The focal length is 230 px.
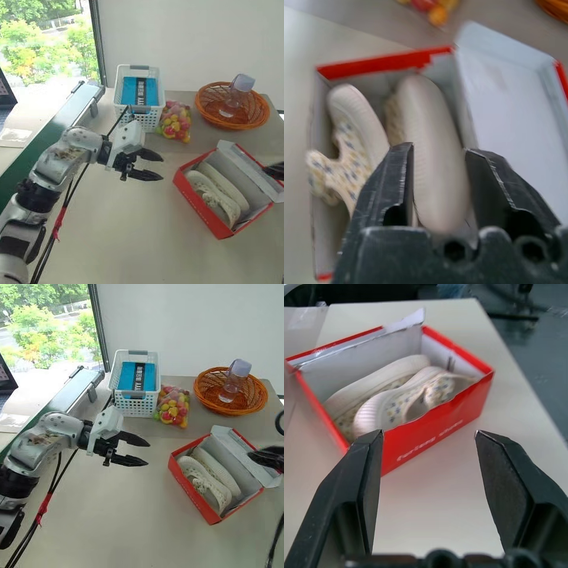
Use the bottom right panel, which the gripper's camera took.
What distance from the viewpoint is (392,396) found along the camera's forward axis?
0.749 feet

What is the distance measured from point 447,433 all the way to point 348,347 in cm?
15.1

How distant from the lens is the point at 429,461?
258mm

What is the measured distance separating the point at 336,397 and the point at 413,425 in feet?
0.321

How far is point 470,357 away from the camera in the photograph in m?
0.268

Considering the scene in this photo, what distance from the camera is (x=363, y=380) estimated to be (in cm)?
25.8

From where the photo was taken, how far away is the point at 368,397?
0.255 metres

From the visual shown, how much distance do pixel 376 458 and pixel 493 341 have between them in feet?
1.312

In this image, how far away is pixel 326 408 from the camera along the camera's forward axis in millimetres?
248

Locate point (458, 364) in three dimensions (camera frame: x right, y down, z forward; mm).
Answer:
(39, -74, 286)

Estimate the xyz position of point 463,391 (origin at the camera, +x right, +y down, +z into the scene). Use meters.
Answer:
(0.036, -0.033, 0.228)

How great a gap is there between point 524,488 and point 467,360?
0.230 meters

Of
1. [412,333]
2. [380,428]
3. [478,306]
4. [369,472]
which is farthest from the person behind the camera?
[478,306]

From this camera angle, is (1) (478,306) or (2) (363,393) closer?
(2) (363,393)

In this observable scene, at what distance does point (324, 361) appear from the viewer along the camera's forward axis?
25.0 centimetres

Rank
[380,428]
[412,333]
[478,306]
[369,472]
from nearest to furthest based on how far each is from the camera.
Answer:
[369,472], [380,428], [412,333], [478,306]

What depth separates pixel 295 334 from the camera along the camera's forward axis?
451 mm

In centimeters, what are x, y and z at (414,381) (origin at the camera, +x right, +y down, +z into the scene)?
(-1.2, -4.7, 24.7)

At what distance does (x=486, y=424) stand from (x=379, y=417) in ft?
0.451

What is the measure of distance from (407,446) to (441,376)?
0.080 meters

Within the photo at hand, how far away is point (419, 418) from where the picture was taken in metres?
0.213

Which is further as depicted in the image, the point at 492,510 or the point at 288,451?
the point at 288,451

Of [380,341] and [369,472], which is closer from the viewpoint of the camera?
[369,472]
